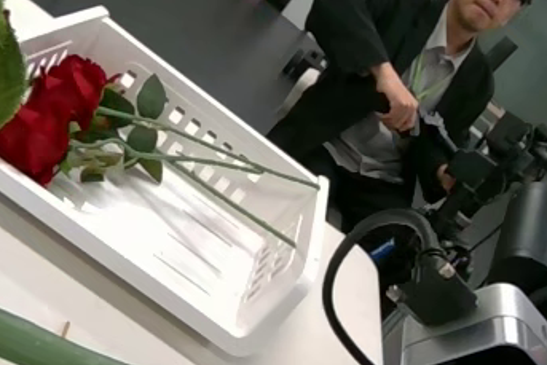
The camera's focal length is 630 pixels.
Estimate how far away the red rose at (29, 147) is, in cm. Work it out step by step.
Physical span: about 5.9 cm
Opposite edges: (16, 168), (53, 114)
Span in the image = sqrt((53 - 16)^2 + (168 - 114)^2) = 65 px
Distance = focal length * physical span / span in the image = 630 * 5.9 / 65 = 57.2 cm
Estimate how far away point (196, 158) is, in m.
0.74
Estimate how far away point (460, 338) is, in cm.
18.2
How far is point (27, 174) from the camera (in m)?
0.57
